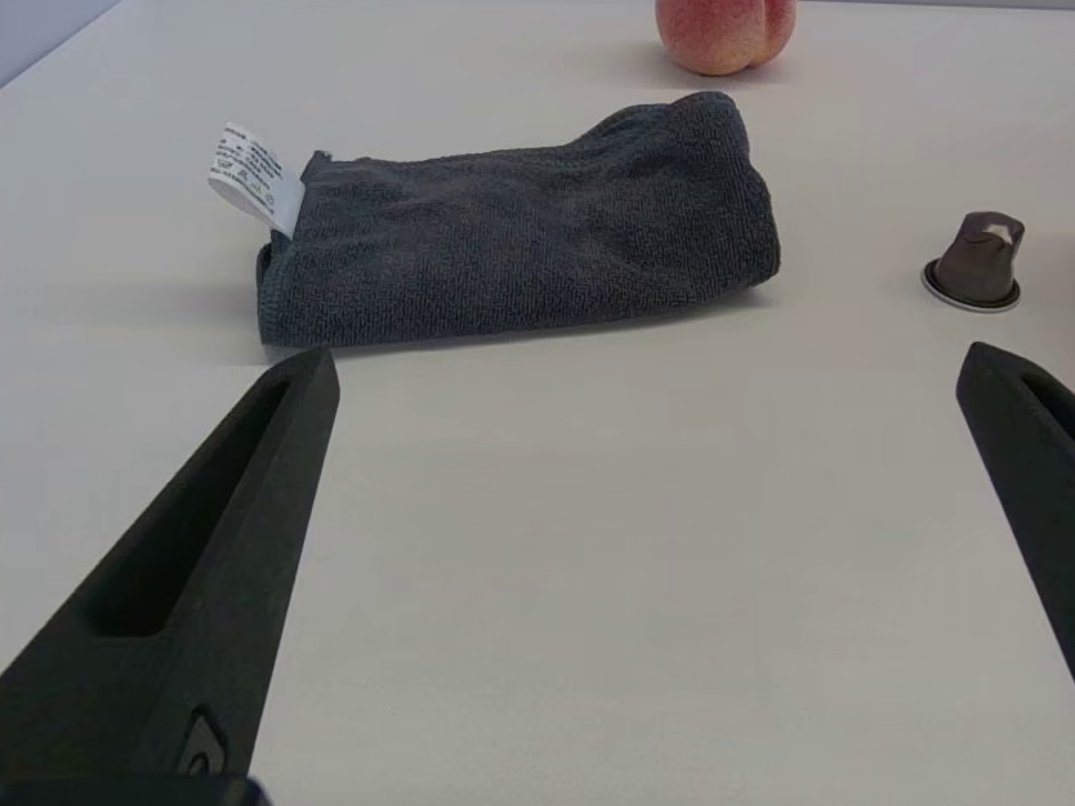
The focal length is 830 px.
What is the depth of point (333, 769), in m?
0.178
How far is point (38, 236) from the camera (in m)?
0.337
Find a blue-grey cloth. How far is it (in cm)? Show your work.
Position in the image: (610, 227)
Endpoints: (257, 269), (765, 190)
Apparent size = sqrt((765 - 257)^2 + (269 - 190)^2) = 514 px
Physical size ≈ 18.0 cm
Distance from the camera = focal length * physical size / apparent size = 830 * 18.0 / 514 = 29.1 cm
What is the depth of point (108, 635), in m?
0.074
